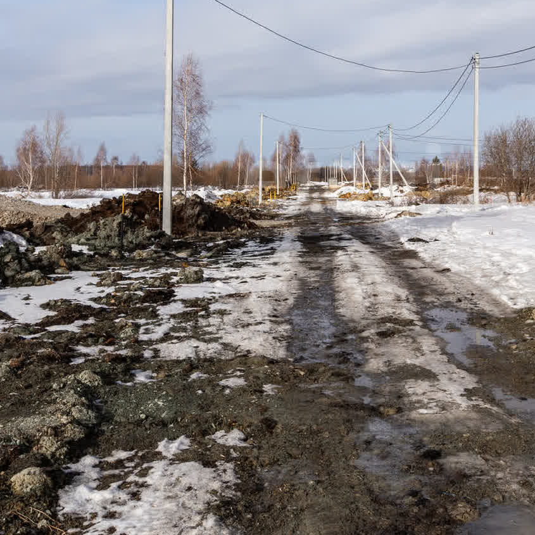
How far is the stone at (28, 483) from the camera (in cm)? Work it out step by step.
Edge pixels: (9, 482), (52, 482)
Actual size ≈ 21.8 cm
Size in the image = 52 - 9 = 43 px
Focal length ≈ 620 px
Depth = focal length × actual size / size in the image = 620 × 21.8 / 43 = 314.3 cm
